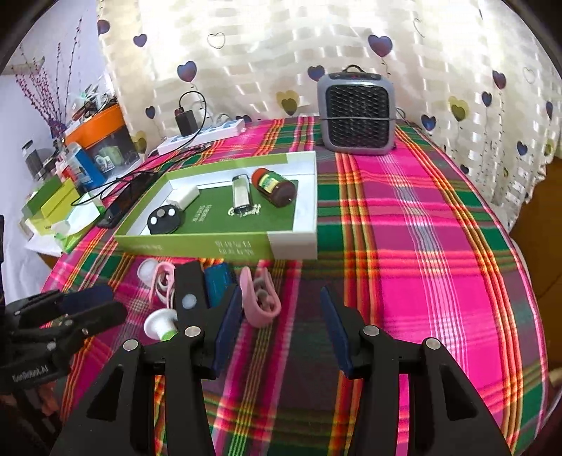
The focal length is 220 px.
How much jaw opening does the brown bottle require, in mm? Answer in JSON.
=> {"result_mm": 28}
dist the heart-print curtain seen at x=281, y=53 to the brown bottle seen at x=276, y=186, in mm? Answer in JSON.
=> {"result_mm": 424}
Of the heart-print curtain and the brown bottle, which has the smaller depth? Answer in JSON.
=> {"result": "brown bottle"}
